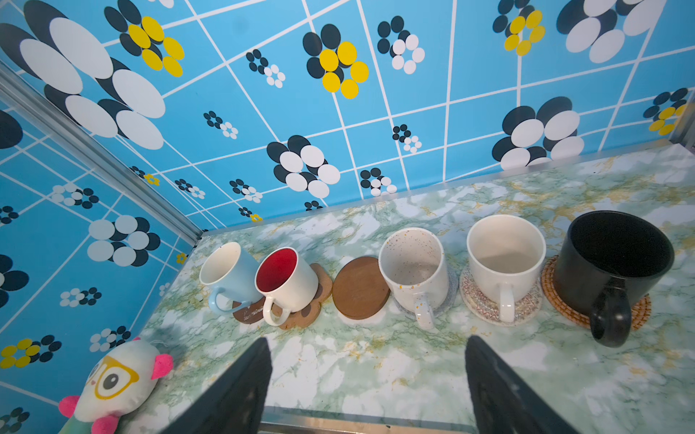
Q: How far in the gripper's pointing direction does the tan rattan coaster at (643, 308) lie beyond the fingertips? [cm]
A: 15.3 cm.
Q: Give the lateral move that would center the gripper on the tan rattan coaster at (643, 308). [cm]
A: Right: 33.9 cm.
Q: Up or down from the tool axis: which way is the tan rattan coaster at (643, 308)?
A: Down.
